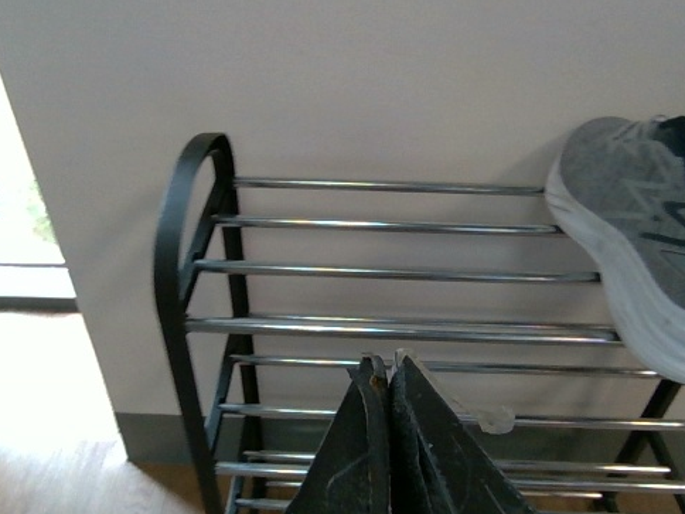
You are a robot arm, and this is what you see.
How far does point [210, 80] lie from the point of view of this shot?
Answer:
Approx. 45.1 centimetres.
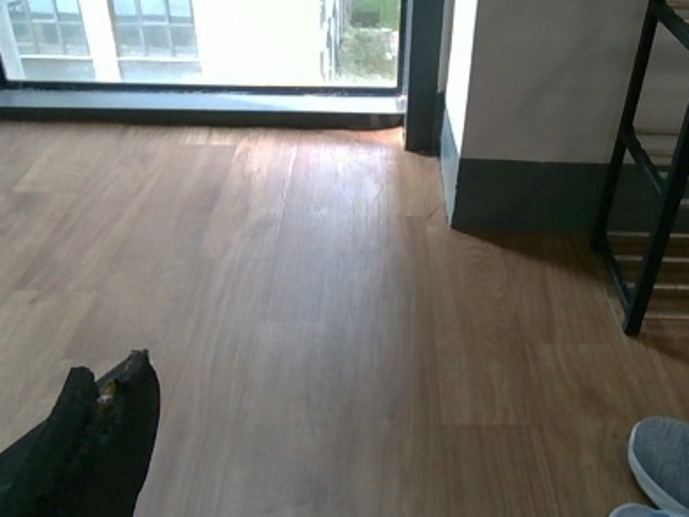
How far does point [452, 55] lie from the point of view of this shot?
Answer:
Approx. 107.0 centimetres.
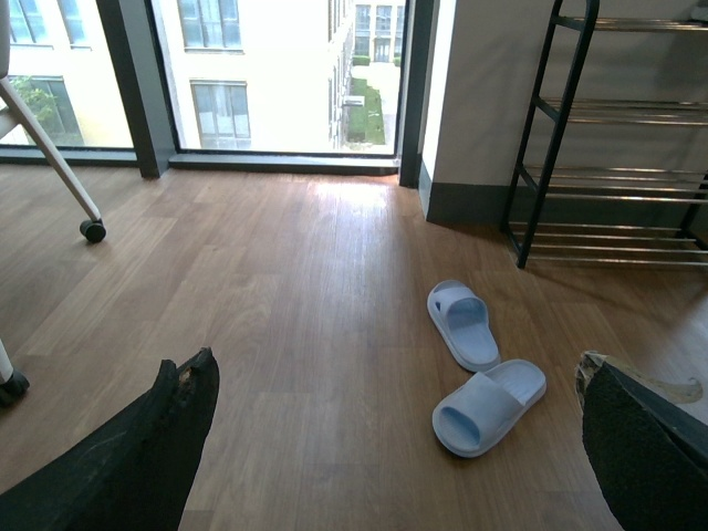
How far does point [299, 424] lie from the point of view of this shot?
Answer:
Approx. 65.6 centimetres.
